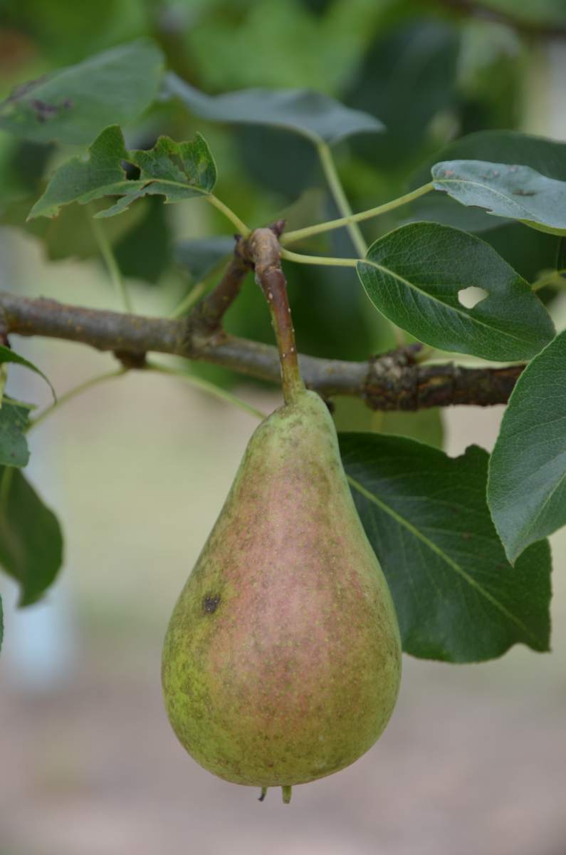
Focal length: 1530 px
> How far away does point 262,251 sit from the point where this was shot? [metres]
0.387 metres
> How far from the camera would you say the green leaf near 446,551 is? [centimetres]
41.9 centimetres
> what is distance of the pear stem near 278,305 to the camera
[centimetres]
37.4 centimetres
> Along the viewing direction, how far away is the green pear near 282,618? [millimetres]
350 millimetres
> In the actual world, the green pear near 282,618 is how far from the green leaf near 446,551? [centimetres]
8.3 centimetres
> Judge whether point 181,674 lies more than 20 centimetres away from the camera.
yes
